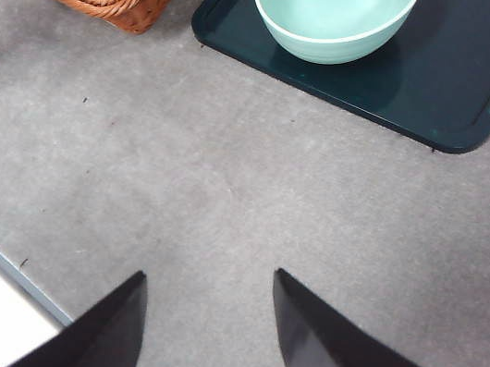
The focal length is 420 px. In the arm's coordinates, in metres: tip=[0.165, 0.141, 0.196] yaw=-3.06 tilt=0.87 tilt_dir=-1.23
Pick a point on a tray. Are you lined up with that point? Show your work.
Tray: pixel (422, 84)
Going straight down, the gripper lands at: (284, 344)
Gap right in the image ≈ 0.119 m
Gap up in the image ≈ 0.182 m
Image right, in the arm's axes = (cos(yaw), sin(yaw)) = (cos(-3.06), sin(-3.06)) = (-0.997, -0.082)
Image up, in the arm's axes = (-sin(yaw), cos(yaw)) = (0.082, -0.997)
Move = gap right * image right + gap up * image up = 0.119 * (-0.997, -0.082) + 0.182 * (0.082, -0.997) = (-0.104, -0.191) m
Target = tip + move = (0.165, 0.141) + (-0.104, -0.191) = (0.061, -0.050) m
Length of the move = sqrt((-0.104)^2 + (-0.191)^2) = 0.217 m
Lined up (within 0.02 m)? 0.217 >= 0.02, so no
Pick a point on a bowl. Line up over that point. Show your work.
Bowl: pixel (339, 5)
Going straight down, the gripper lands at: (284, 344)
Gap right in the image ≈ 0.069 m
Gap up in the image ≈ 0.271 m
Image right, in the arm's axes = (cos(yaw), sin(yaw)) = (cos(-3.06), sin(-3.06)) = (-0.997, -0.082)
Image up, in the arm's axes = (-sin(yaw), cos(yaw)) = (0.082, -0.997)
Move = gap right * image right + gap up * image up = 0.069 * (-0.997, -0.082) + 0.271 * (0.082, -0.997) = (-0.047, -0.276) m
Target = tip + move = (0.165, 0.141) + (-0.047, -0.276) = (0.118, -0.135) m
Length of the move = sqrt((-0.047)^2 + (-0.276)^2) = 0.280 m
Already lined up (within 0.02 m)? 0.280 >= 0.02, so no
